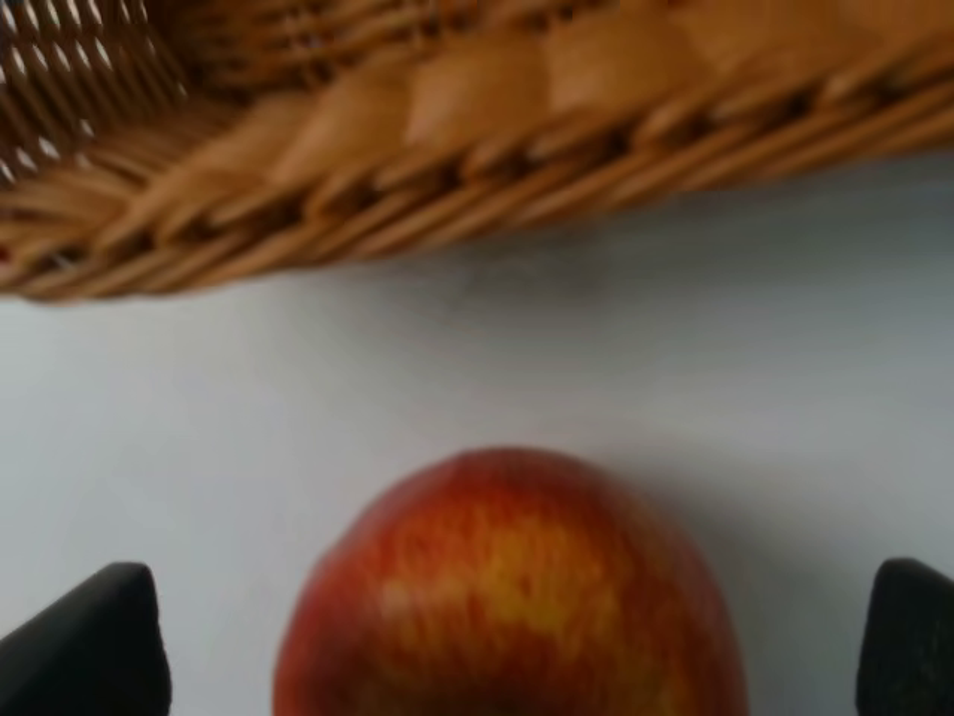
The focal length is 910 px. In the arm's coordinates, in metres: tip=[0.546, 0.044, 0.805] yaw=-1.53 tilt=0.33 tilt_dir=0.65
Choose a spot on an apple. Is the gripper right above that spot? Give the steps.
Apple: at (509, 585)
Going straight down, the gripper lands at: (507, 561)
Error right in the image ~ 0.000 m
Error up in the image ~ -0.003 m
Image right, in the arm's axes = (cos(yaw), sin(yaw)) = (cos(-1.53), sin(-1.53)) = (0.041, -0.999)
Image up, in the arm's axes = (-sin(yaw), cos(yaw)) = (0.999, 0.041)
Move = error right * image right + error up * image up = 0.000 * (0.041, -0.999) + (-0.003) * (0.999, 0.041) = (-0.003, 0.000) m
Goal = tip + move = (0.546, 0.044) + (-0.003, 0.000) = (0.543, 0.044) m
Distance to move = sqrt((-0.003)**2 + 0.000**2) = 0.003 m
Lined up (within 0.02 m)? 0.003 < 0.02, so yes
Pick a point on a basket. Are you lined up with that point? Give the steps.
Basket: at (176, 185)
Going straight down, the gripper lands at: (507, 561)
Error right in the image ~ -0.055 m
Error up in the image ~ 0.053 m
Image right, in the arm's axes = (cos(yaw), sin(yaw)) = (cos(-1.53), sin(-1.53)) = (0.041, -0.999)
Image up, in the arm's axes = (-sin(yaw), cos(yaw)) = (0.999, 0.041)
Move = error right * image right + error up * image up = -0.055 * (0.041, -0.999) + 0.053 * (0.999, 0.041) = (0.051, 0.057) m
Goal = tip + move = (0.546, 0.044) + (0.051, 0.057) = (0.597, 0.101) m
Distance to move = sqrt(0.051**2 + 0.057**2) = 0.076 m
Lined up (within 0.02 m)? 0.076 >= 0.02, so no
